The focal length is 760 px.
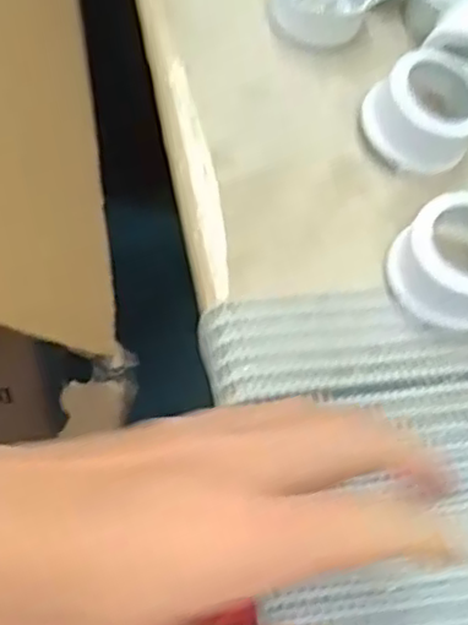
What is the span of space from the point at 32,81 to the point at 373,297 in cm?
67.5

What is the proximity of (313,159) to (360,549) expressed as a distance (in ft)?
0.74

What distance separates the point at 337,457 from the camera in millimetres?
200

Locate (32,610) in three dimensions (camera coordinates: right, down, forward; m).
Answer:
(-0.044, 0.066, 0.162)

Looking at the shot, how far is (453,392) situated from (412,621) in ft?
0.31

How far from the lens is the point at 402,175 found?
367 mm

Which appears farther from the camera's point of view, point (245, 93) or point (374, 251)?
point (245, 93)

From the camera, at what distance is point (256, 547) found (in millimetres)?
173

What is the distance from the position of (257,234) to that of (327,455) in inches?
6.19

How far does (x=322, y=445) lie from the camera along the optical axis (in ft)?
0.66

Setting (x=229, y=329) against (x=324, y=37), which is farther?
(x=324, y=37)

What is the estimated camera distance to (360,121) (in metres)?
0.38

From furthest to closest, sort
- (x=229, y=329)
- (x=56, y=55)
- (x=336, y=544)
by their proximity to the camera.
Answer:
(x=56, y=55) > (x=229, y=329) > (x=336, y=544)

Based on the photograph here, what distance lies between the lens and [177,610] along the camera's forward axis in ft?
0.56

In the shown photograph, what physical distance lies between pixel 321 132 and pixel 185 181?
7.7 centimetres

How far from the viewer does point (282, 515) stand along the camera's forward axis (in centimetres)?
18.1

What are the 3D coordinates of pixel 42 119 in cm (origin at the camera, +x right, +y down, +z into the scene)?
(-23.3, -23.4, 92.4)

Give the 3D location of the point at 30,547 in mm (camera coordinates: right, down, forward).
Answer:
(-46, 52, 165)

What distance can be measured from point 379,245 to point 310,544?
0.636 ft

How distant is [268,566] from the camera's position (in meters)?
0.17

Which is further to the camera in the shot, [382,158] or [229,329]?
[382,158]

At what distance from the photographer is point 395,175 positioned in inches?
14.49

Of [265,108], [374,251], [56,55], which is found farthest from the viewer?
[56,55]
